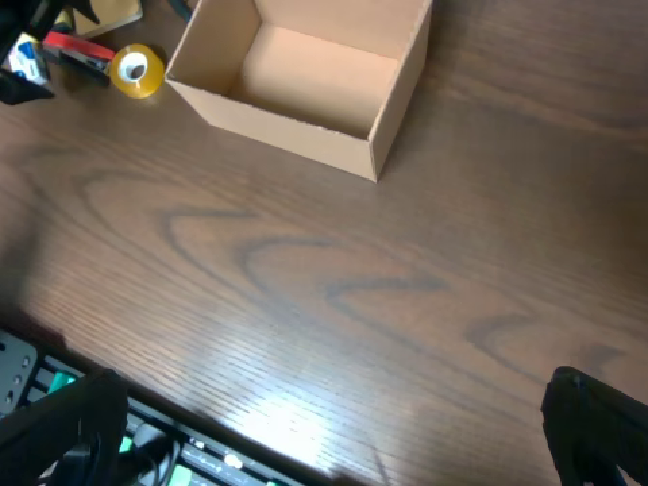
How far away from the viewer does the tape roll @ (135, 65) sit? 482 millimeters.
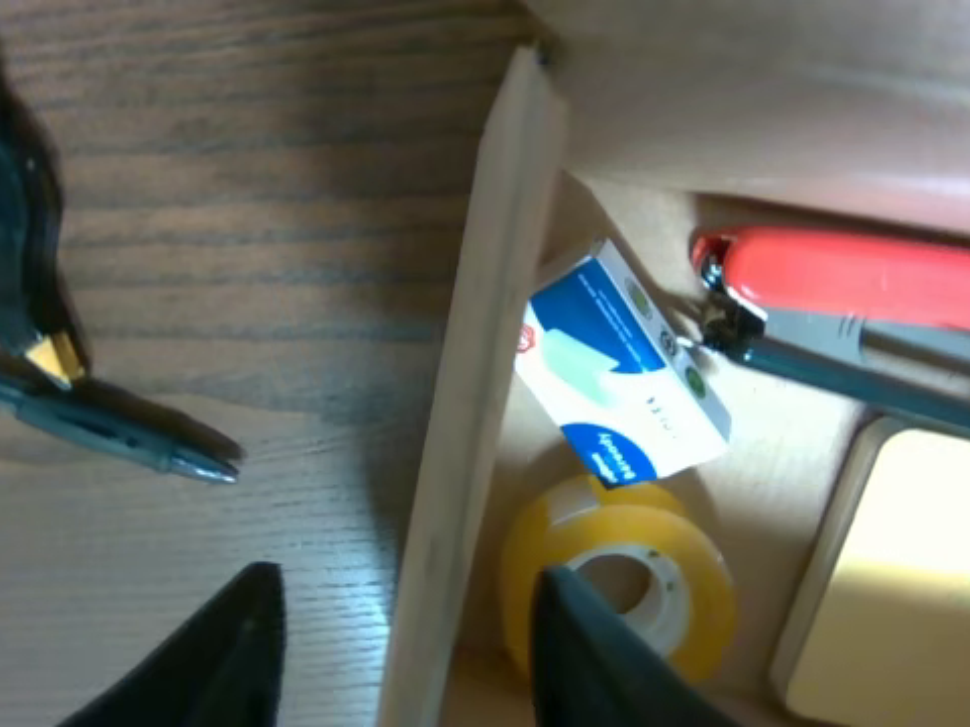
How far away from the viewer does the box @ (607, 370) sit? 142 millimeters.
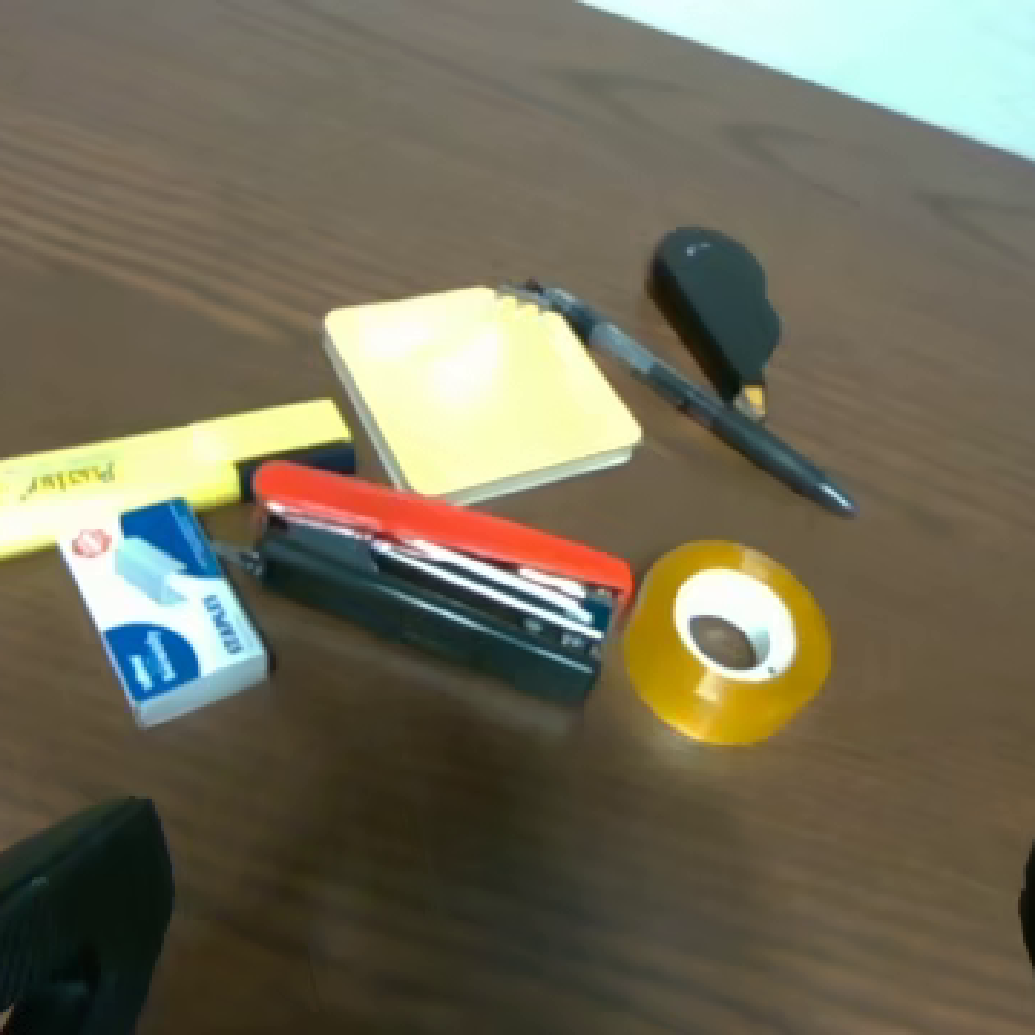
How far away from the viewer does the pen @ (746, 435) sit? 324 millimeters.
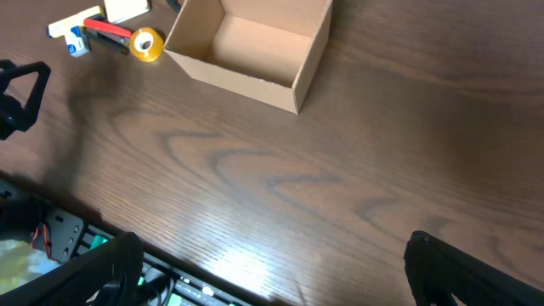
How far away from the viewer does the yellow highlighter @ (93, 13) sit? 504 millimeters.
